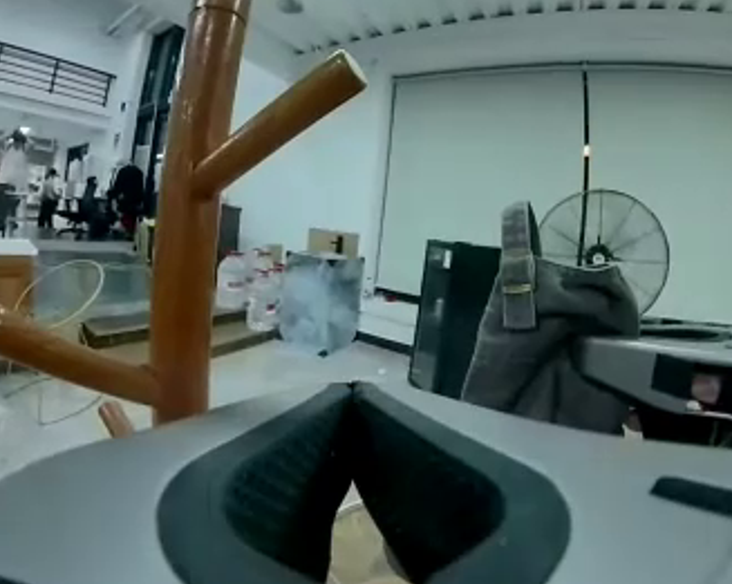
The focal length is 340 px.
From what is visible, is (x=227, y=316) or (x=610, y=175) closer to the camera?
(x=610, y=175)

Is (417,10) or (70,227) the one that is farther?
(70,227)

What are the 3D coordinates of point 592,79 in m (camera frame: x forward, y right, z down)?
(2.404, 2.142, -1.862)

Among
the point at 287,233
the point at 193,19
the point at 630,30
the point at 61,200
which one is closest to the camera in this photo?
the point at 193,19

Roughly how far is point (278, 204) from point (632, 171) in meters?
3.80

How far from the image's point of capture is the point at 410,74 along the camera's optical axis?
314.7 cm

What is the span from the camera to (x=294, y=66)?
3.54m

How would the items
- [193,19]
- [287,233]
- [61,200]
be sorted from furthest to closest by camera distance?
[61,200]
[287,233]
[193,19]

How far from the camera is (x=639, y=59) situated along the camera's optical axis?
2092 millimetres

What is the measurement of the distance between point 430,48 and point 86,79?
7.65m

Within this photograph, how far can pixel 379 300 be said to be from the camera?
3.73m

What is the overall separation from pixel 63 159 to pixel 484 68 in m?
8.41

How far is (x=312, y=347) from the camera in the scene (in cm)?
323.8

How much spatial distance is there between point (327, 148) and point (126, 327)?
272.1 centimetres

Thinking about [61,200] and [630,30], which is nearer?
[630,30]

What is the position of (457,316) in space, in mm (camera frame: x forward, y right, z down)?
(2331, 631, 179)

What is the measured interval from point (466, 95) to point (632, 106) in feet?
5.24

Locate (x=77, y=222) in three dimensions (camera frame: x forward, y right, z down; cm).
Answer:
(613.7, -657.2, -129.9)

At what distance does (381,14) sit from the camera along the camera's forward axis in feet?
8.38

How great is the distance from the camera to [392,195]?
3.54m

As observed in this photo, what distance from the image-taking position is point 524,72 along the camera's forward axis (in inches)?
105.14

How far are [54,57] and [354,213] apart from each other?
299.47 inches

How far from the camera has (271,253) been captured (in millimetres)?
3493
